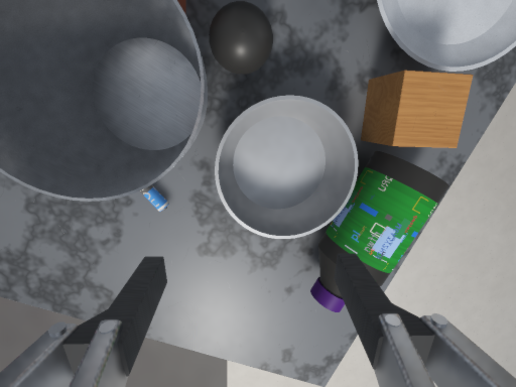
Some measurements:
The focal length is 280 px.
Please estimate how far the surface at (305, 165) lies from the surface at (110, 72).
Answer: 0.17 m.
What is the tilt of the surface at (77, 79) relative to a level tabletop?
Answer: 83°.
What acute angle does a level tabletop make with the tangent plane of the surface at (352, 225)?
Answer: 61°.
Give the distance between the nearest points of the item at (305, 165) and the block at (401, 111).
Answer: 0.02 m.
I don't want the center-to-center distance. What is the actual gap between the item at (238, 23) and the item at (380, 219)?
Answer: 0.11 m.
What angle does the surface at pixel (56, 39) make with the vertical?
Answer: 5°.
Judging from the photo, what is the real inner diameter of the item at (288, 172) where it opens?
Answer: 0.10 m.
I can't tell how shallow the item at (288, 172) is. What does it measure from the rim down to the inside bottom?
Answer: 0.03 m.
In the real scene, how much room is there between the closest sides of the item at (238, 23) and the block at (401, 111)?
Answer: 0.09 m.
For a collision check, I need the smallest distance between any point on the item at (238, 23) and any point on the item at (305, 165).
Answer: 0.02 m.
